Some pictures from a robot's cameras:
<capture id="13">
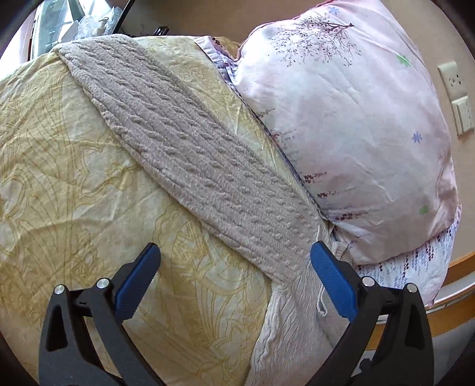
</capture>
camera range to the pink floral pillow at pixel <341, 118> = 0.197 m.
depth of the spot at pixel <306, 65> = 0.186 m.
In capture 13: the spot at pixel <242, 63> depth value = 0.240 m.
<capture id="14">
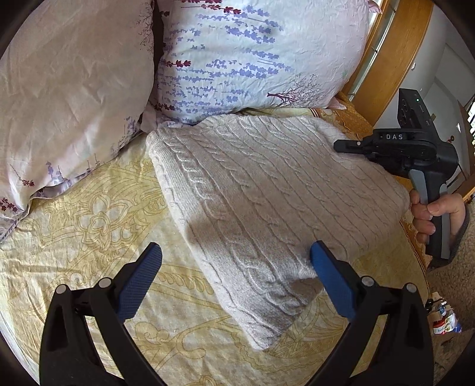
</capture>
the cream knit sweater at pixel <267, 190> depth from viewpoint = 0.154 m.
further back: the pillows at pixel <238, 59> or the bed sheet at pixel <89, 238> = The pillows.
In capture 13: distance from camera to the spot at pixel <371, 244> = 0.298 m.
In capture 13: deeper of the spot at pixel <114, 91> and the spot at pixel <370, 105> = The spot at pixel <370, 105>.
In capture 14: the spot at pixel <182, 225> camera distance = 0.132 m.
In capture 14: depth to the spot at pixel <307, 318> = 0.141 m.
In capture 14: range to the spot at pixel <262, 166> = 0.174 m.
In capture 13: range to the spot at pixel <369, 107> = 0.173 m.
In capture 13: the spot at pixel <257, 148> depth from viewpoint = 0.247 m.
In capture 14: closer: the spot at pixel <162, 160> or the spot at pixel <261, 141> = The spot at pixel <162, 160>.
